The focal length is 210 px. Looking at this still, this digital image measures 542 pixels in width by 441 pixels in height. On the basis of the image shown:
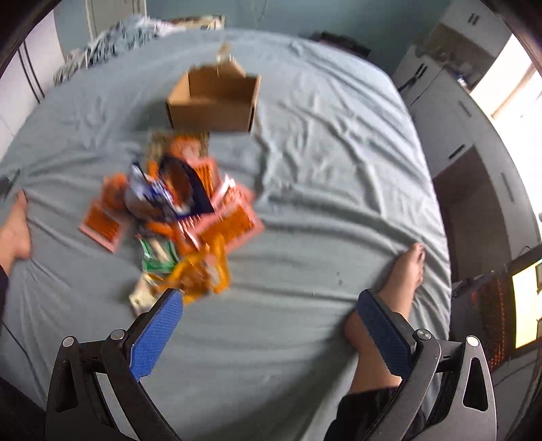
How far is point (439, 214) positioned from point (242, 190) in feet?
1.685

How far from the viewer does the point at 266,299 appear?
0.326m

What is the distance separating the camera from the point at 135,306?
0.271m

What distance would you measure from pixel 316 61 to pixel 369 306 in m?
0.894

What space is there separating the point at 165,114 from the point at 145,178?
0.257 meters

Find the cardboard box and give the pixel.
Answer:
[213, 101]

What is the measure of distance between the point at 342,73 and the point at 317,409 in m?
1.006

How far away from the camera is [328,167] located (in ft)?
1.419

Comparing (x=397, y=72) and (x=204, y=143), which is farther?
(x=397, y=72)

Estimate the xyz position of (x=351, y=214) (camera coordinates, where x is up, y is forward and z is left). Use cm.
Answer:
(3.3, 39.8, -15.7)

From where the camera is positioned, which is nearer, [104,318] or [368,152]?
[104,318]

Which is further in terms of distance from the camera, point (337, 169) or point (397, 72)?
point (397, 72)

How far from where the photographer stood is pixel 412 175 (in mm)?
477

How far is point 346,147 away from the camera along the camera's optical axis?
46.3cm

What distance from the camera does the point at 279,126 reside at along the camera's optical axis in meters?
0.457

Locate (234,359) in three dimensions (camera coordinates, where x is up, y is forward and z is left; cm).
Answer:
(-19.4, 28.3, 5.6)

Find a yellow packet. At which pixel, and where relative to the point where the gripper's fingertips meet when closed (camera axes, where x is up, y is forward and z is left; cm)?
(200, 274), offset (-2.6, 16.5, 10.4)

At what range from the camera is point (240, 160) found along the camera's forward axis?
403 millimetres

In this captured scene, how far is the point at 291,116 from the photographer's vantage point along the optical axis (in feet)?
1.566
